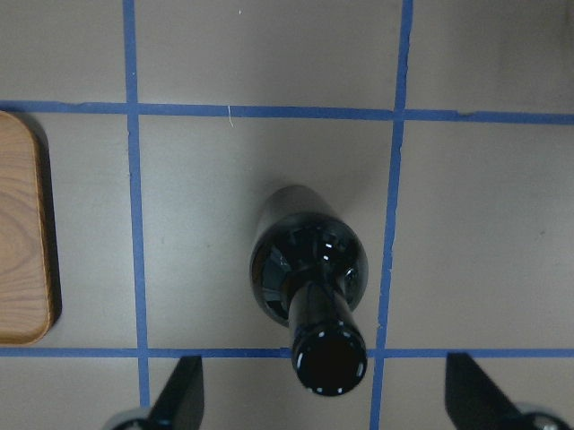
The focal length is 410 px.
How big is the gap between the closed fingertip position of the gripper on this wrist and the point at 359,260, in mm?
93

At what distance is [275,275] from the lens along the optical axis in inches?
9.22

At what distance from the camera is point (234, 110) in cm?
37.5

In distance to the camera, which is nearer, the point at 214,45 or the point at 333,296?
the point at 333,296

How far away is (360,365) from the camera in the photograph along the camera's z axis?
0.16 m

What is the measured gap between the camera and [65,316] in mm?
409

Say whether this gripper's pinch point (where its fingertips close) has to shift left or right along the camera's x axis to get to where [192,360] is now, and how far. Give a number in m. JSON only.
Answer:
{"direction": "left", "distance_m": 0.045}

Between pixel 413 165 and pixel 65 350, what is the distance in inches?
15.31

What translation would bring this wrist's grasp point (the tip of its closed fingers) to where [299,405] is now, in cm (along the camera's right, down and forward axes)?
(-0.3, 14.3, 27.6)

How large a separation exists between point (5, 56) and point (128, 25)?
4.40 inches

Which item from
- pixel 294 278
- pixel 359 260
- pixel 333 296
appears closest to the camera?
pixel 333 296

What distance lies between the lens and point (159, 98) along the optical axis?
0.37m

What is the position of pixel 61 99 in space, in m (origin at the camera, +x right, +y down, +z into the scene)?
(-0.205, -0.102, 0.369)

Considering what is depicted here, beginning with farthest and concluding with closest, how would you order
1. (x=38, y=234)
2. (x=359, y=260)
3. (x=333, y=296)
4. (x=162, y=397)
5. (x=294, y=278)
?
(x=38, y=234)
(x=359, y=260)
(x=294, y=278)
(x=333, y=296)
(x=162, y=397)

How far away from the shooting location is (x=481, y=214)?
40.2 centimetres

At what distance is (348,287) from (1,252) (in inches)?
13.56

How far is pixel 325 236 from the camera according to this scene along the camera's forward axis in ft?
0.78

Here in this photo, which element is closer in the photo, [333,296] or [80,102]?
[333,296]

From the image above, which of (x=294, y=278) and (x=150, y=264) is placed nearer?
(x=294, y=278)

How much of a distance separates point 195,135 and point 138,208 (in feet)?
0.29

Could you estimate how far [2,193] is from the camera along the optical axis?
381 millimetres

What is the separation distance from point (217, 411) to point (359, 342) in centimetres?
33.5

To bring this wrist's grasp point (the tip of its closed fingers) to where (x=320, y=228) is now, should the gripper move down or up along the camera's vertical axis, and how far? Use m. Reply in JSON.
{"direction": "up", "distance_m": 0.050}

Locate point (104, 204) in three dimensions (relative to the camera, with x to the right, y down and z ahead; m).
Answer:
(-0.175, -0.009, 0.388)

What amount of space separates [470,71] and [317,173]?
0.17m

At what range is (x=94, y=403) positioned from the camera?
42.8 centimetres

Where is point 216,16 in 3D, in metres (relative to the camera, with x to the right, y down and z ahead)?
(-0.065, -0.172, 0.360)
